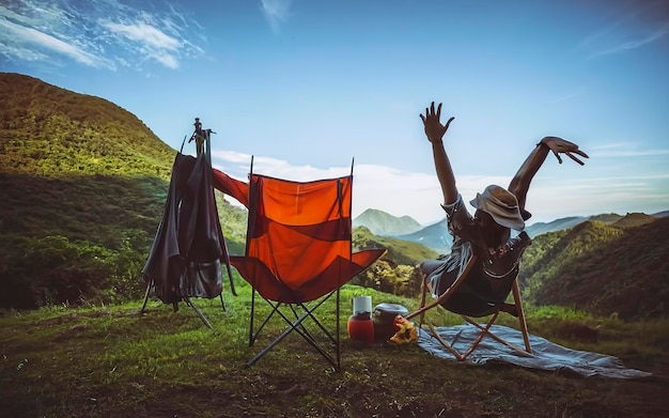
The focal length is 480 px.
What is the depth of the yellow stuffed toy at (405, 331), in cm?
302.9
